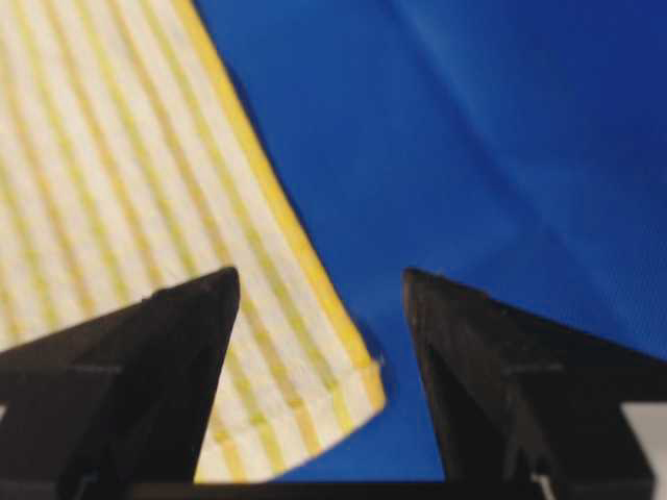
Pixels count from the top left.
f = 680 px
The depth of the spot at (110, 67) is 309 mm.
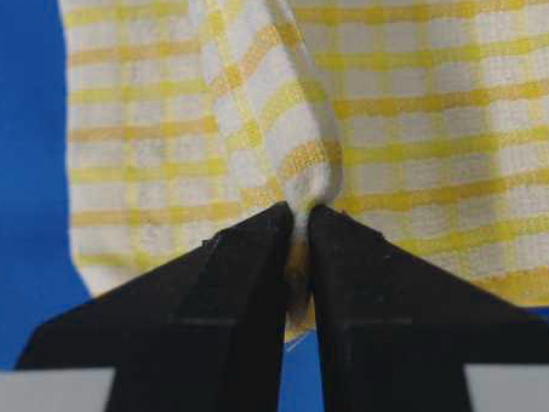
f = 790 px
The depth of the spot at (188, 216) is 233 mm.
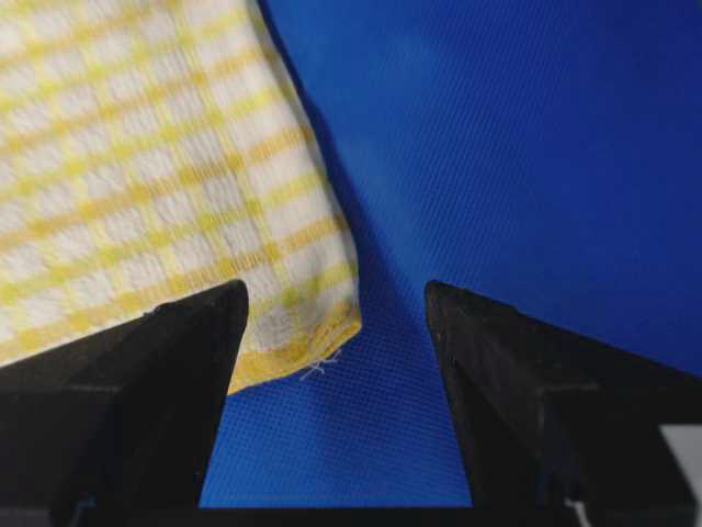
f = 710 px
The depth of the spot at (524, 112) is 216 mm.
